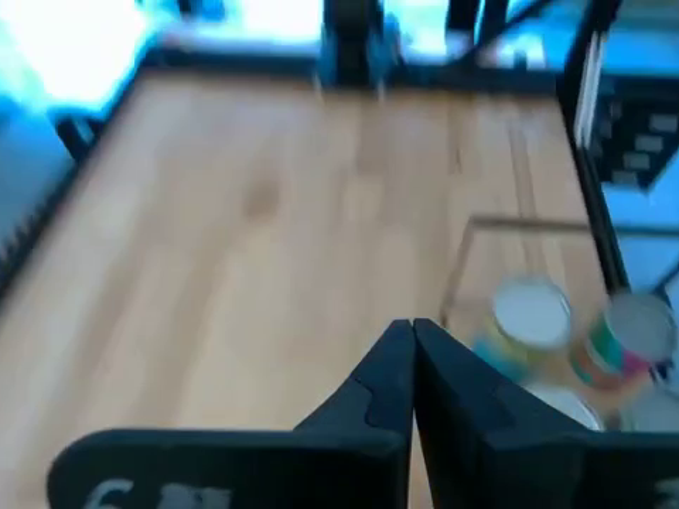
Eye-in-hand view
(1) Depth of the spot at pixel 471,55 from the viewer (cm)? Digits only.
Solution: 74
(2) If I drew a straight line from the spot at pixel 348,265 to the spot at pixel 600,233, how long would it be (cm)? Digits only.
Solution: 34
(3) From where this photo was taken, how far away is the spot at pixel 326,161 (cm)? Digits only.
Solution: 68
(4) Is it more than 27cm from the camera to the spot at pixel 147,250?
Solution: Yes.
(5) Camera-wise, the spot at pixel 600,233 or the spot at pixel 675,185, which is closer?
Solution: spot at pixel 600,233
(6) i need the depth for the spot at pixel 348,265
Report lengths in cm. Digits only.
Solution: 57
